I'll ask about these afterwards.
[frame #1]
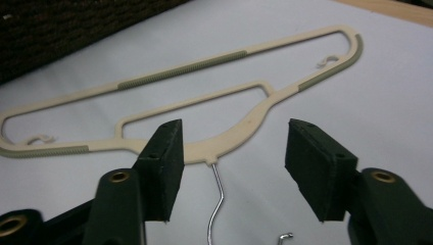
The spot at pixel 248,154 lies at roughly 17.8 centimetres from the camera.
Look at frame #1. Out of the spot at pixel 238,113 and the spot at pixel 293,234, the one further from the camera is the spot at pixel 238,113.
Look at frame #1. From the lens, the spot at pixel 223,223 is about 14.7 centimetres away.
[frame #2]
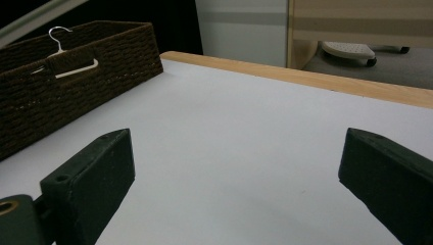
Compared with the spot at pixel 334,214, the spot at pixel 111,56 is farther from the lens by 23.8 centimetres.
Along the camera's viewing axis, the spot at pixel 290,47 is 146.2 centimetres out.
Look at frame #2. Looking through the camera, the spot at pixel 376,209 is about 7.6 centimetres away.
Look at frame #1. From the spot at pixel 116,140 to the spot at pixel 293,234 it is 15.6 centimetres.
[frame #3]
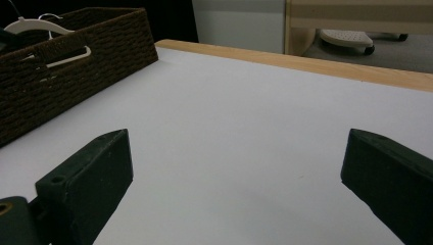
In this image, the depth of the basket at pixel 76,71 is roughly 41.6 centimetres.
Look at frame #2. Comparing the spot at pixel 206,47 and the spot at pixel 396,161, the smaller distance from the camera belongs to the spot at pixel 396,161.
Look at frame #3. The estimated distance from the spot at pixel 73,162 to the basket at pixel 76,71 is 42.5 centimetres.
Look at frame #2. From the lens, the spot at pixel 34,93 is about 37.0 centimetres away.
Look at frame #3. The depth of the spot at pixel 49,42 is 36.9 centimetres.
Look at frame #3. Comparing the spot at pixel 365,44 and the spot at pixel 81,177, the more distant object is the spot at pixel 365,44.
